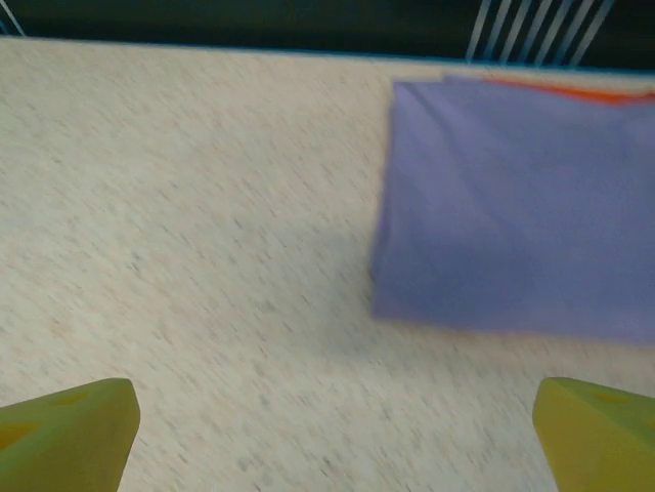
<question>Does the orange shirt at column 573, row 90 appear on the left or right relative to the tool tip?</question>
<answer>right</answer>
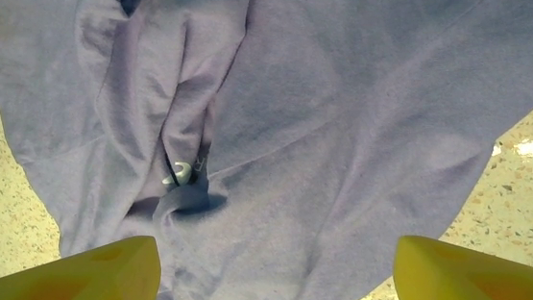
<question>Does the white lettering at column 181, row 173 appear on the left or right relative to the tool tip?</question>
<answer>left</answer>
